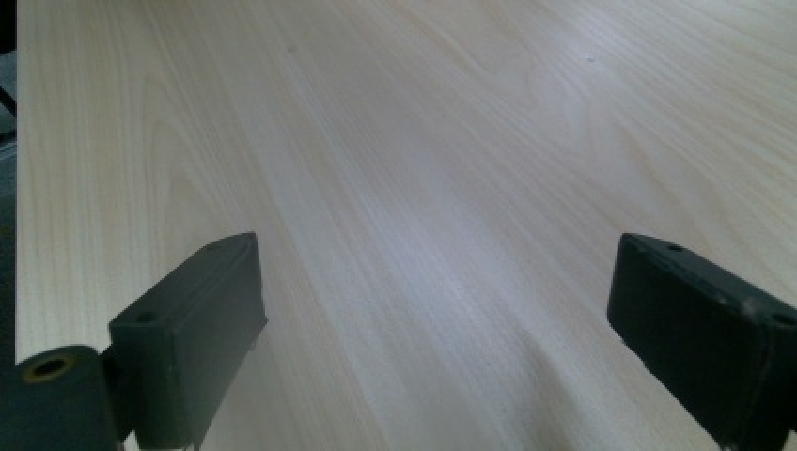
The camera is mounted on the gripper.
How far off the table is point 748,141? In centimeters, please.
Its height is 0.0cm.

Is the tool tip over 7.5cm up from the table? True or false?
false

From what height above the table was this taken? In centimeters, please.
It's 14.0cm up.

